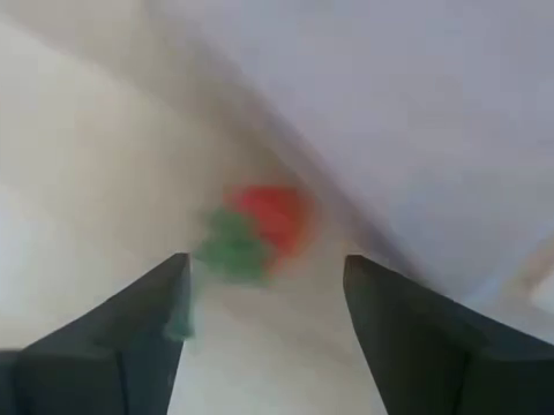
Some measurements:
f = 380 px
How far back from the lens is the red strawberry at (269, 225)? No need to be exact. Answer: Around 11 centimetres.
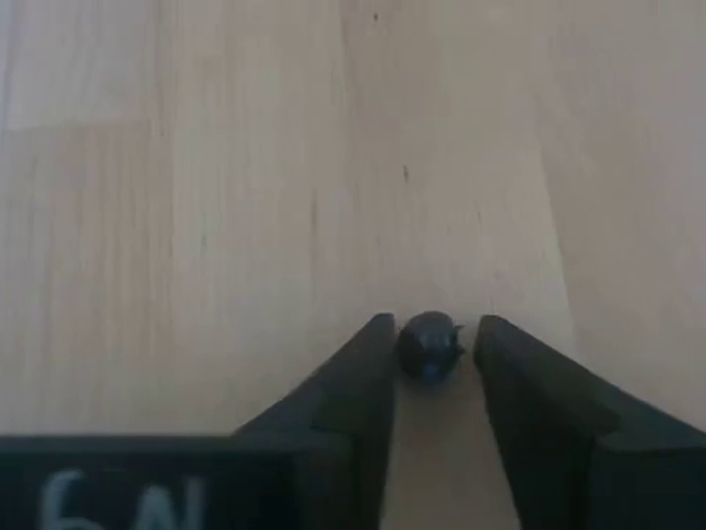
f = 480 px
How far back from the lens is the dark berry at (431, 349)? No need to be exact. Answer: Around 10 centimetres.
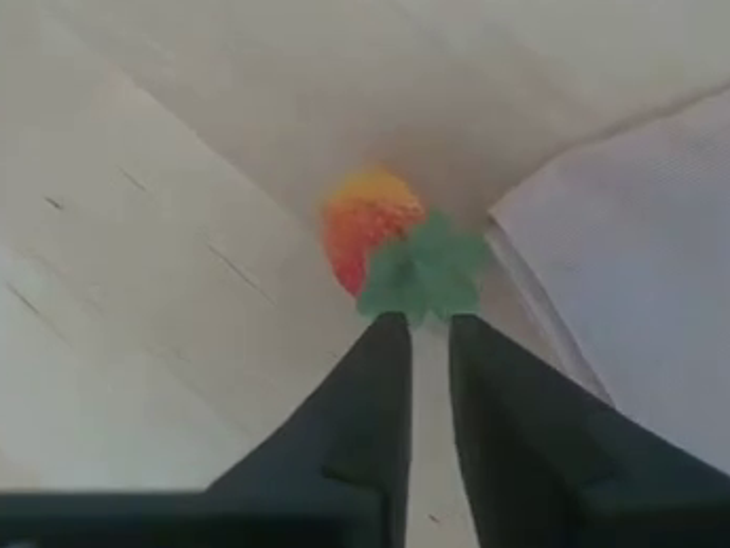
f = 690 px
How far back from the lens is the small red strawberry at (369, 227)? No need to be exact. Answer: Around 13 centimetres.
